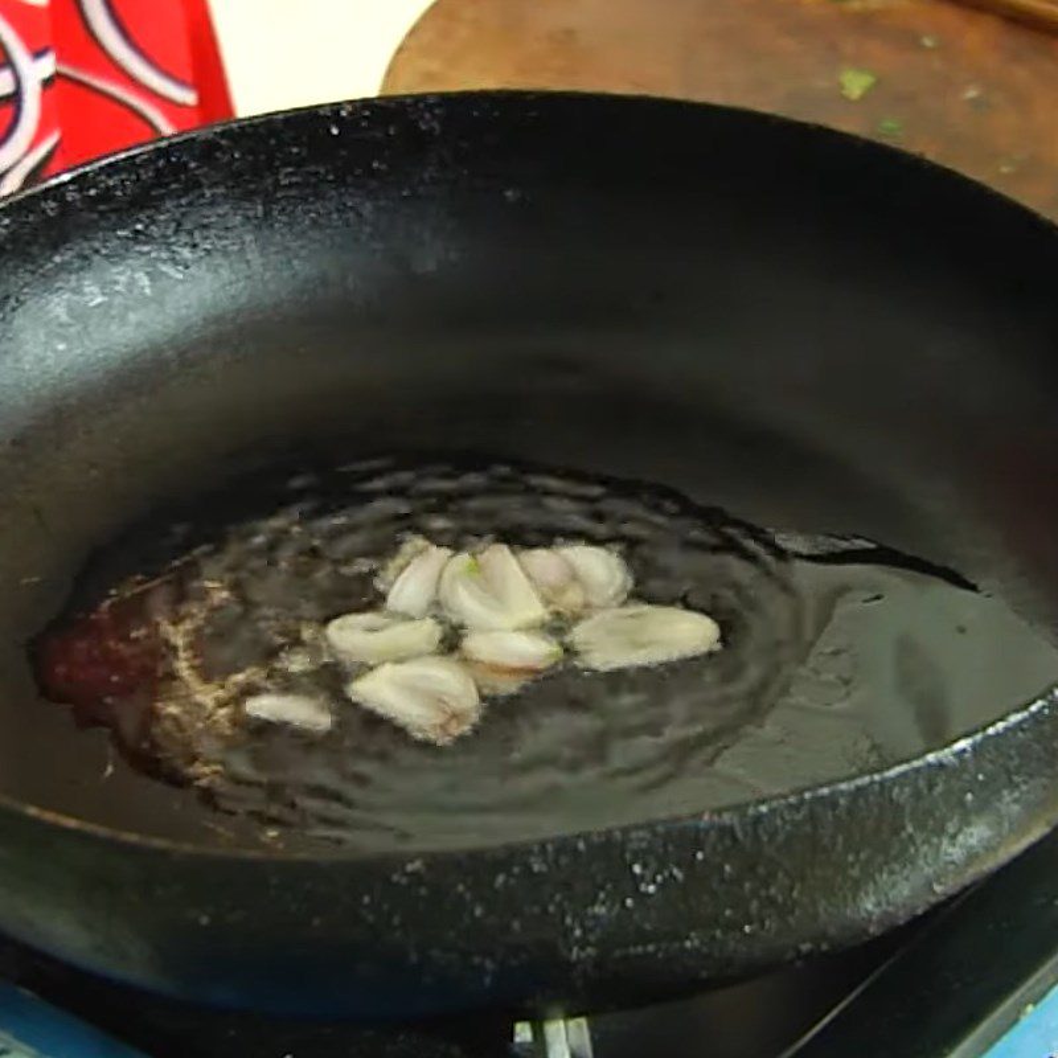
Measured end to end, the peeled garlic clove at pixel (643,636) is approximately 3.2 cm.
